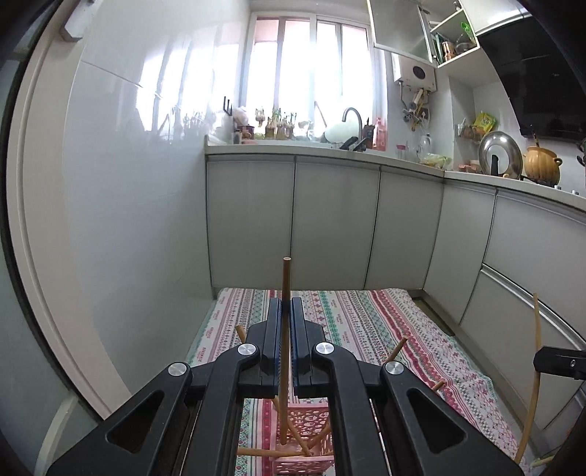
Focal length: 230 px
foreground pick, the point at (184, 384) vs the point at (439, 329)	the point at (184, 384)
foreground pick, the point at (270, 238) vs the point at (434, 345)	the point at (434, 345)
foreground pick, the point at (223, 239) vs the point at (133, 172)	the point at (133, 172)
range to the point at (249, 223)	103.2 cm
